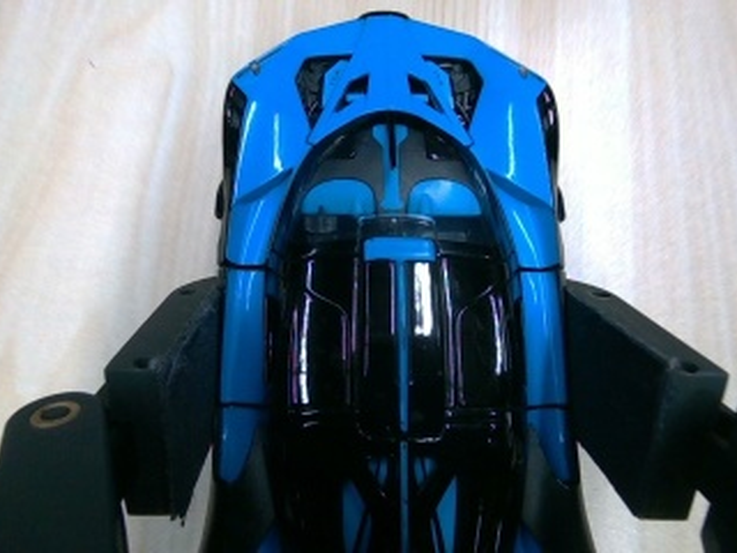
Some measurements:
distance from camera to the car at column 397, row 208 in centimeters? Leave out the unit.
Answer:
8.2
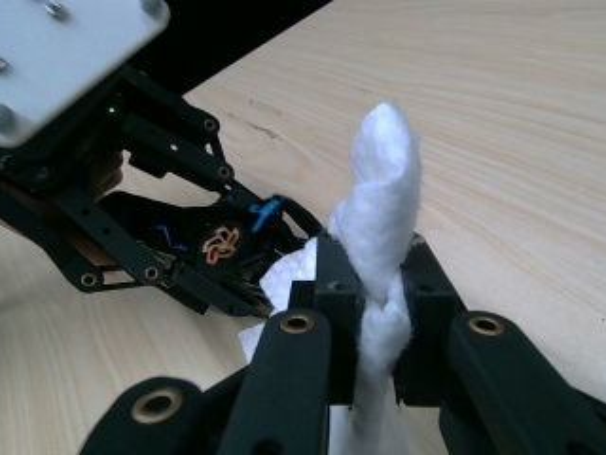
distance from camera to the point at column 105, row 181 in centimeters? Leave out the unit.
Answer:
19.8
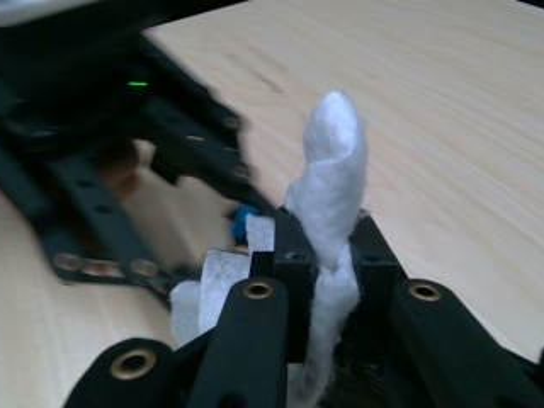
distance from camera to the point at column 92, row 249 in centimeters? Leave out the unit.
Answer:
12.3
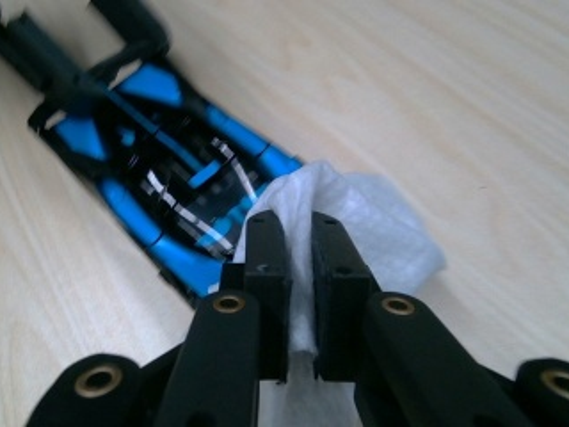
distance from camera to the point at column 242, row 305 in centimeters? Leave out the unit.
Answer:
6.7
